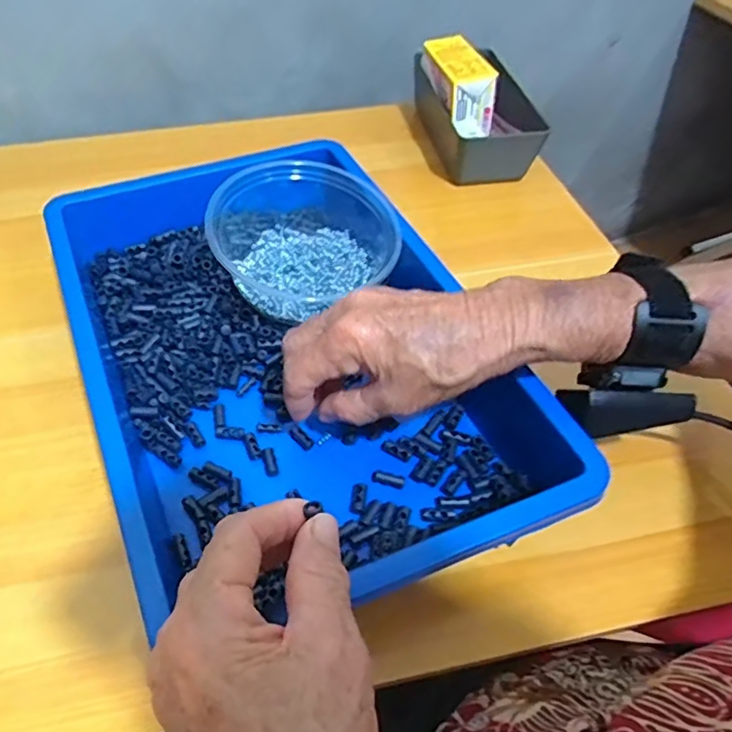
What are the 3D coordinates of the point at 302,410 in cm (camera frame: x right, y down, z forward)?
(-4.0, 2.7, 33.8)

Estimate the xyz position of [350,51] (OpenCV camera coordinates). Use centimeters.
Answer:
(-2.3, -37.7, 71.9)

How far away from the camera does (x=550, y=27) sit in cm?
95.1

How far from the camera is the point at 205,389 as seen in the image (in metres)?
0.379

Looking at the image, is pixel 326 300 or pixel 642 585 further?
pixel 326 300

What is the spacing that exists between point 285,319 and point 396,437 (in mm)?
119

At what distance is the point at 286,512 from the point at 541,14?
0.951 meters

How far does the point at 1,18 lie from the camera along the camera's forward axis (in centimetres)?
53.0

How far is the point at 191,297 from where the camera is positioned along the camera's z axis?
1.410 ft

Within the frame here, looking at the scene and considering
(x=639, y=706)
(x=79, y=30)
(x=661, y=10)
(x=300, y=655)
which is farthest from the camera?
(x=661, y=10)

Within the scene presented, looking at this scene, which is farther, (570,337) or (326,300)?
(326,300)

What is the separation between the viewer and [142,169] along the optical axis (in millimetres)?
574

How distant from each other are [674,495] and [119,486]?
1.104ft

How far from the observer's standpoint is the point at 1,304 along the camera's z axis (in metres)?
0.435

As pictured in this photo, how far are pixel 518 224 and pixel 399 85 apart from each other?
1.090 ft

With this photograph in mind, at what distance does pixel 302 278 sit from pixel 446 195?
8.62 inches

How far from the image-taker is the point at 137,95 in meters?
0.635

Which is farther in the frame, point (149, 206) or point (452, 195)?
point (452, 195)

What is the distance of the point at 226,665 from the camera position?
16.1 cm

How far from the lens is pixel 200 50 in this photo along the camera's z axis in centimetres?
64.6

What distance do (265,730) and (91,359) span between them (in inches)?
9.64

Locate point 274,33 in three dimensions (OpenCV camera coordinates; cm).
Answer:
(-10.7, -37.4, 66.8)

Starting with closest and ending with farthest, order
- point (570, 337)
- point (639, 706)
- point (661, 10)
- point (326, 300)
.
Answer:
point (639, 706)
point (570, 337)
point (326, 300)
point (661, 10)
